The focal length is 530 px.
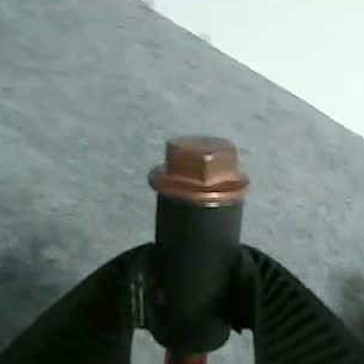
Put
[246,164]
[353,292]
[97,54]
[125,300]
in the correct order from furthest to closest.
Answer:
[97,54] > [246,164] > [353,292] > [125,300]

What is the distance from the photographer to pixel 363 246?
0.340 m

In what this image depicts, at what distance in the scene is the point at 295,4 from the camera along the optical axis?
16.69 inches

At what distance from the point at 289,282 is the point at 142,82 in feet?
0.963

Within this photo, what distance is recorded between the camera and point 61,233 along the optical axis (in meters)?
0.261

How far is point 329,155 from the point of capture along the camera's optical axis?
1.340 ft

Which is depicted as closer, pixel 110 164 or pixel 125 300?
pixel 125 300

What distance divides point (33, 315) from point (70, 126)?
0.424 feet

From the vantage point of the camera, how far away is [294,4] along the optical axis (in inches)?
16.71

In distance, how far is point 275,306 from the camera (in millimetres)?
104

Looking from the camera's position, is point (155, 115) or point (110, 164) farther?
point (155, 115)

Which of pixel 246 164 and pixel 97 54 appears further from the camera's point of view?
pixel 97 54

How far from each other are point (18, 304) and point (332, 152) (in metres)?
0.273

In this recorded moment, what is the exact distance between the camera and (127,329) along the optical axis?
10.4 cm

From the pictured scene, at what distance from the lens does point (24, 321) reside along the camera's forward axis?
0.732 feet

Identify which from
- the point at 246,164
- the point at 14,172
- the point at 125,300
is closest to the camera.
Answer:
the point at 125,300

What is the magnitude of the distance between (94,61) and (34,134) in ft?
0.327

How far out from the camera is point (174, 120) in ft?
1.199

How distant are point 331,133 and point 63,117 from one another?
22.5 centimetres

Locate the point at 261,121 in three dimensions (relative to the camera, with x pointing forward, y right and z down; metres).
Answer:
(0.408, 0.061, -0.047)

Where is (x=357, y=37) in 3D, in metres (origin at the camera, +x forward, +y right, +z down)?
(0.415, 0.141, -0.116)

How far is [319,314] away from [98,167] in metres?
0.218

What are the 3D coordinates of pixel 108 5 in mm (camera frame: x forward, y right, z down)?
(454, -62, -150)
